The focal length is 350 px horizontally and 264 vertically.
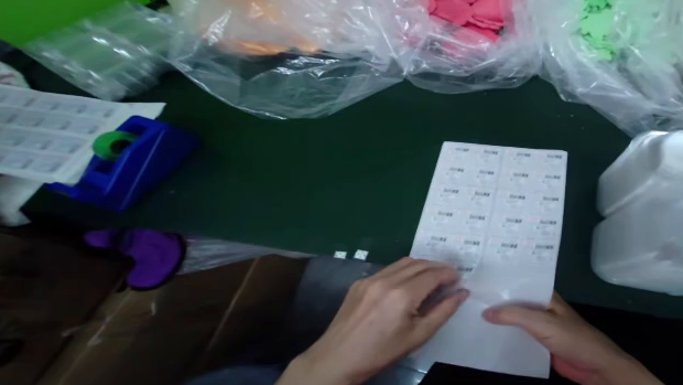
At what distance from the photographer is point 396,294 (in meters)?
0.30

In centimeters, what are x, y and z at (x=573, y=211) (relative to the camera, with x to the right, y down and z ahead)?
(26.0, 3.4, 35.1)

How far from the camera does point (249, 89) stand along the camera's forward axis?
0.62 meters

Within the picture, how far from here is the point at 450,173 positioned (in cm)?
43.4

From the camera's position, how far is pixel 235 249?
79.8cm

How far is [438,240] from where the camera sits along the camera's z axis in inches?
15.95

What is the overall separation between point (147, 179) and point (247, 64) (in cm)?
29.9

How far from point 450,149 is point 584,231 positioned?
0.21 meters

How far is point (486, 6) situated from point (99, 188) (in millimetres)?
637

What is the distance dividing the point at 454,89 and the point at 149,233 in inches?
25.44

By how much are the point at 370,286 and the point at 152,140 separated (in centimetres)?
39.7

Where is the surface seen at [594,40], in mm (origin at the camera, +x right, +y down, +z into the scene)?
(366, -302, 414)

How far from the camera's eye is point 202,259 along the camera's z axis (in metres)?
0.80

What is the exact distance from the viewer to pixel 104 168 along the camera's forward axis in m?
0.56

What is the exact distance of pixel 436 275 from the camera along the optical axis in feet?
1.09

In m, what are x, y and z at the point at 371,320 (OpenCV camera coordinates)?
(0.027, 0.136, 0.307)

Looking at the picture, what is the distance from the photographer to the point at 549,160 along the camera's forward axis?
38.6 centimetres
